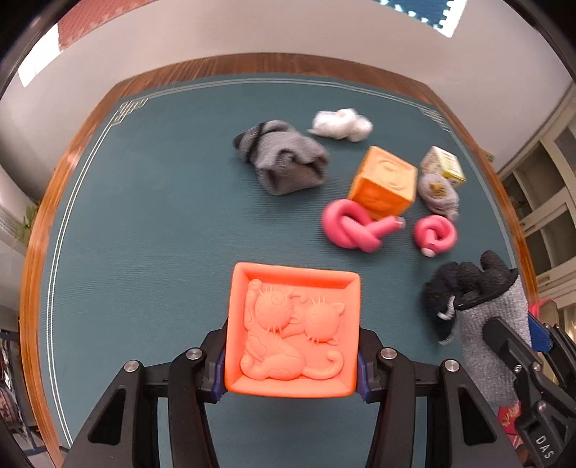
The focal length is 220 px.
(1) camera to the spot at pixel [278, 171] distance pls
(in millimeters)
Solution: Approximately 189 mm.
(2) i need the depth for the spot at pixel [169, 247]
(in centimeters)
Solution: Approximately 19.8 cm.
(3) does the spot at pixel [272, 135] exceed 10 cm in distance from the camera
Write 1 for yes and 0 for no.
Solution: 1
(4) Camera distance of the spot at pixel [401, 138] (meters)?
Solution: Approximately 0.304 m.
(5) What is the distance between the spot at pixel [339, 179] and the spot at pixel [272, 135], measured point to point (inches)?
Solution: Approximately 3.8 in.
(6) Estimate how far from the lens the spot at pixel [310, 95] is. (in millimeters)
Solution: Approximately 317 mm.
